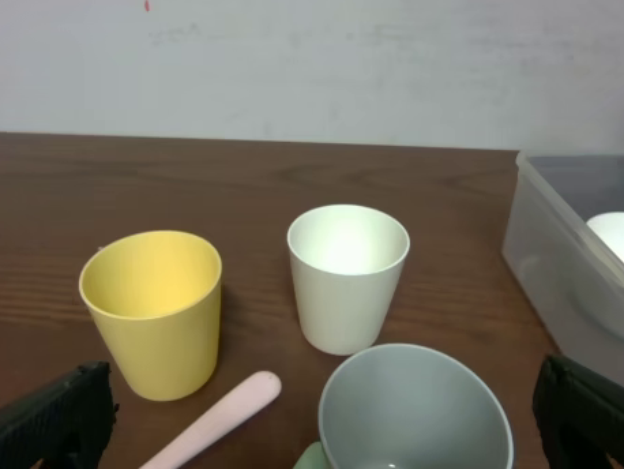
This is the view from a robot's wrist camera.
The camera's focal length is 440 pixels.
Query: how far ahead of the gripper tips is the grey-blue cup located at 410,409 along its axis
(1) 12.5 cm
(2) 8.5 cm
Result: 2
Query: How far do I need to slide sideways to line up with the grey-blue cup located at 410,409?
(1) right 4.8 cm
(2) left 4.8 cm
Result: 1
